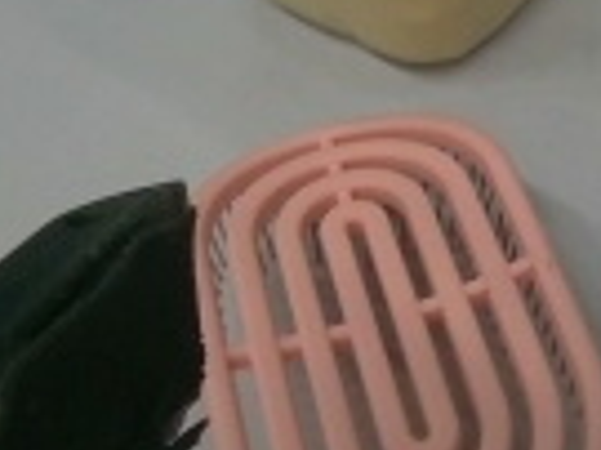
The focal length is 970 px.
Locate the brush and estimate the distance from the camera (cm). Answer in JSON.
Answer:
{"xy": [402, 363], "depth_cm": 19.1}

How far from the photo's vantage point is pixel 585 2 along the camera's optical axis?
0.893 ft

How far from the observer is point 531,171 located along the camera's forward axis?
243mm

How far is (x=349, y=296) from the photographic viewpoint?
19.8cm

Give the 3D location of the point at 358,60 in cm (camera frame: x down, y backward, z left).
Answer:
(-4.7, -27.6, -1.7)

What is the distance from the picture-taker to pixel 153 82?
0.287m

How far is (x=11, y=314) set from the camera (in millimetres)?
75

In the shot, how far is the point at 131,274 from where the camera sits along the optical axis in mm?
83

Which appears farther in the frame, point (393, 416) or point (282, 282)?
point (282, 282)

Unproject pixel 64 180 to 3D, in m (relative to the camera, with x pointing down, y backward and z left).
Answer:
(-0.012, -0.273, 0.060)

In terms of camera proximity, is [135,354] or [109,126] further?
[109,126]

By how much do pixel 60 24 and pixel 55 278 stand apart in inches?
9.57

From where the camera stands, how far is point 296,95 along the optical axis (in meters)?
0.274

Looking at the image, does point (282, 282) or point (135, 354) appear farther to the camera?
point (282, 282)

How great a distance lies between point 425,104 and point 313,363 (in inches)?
3.89

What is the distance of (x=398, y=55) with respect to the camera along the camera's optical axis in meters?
0.260

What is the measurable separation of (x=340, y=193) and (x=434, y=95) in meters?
0.062

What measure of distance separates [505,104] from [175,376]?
184 mm
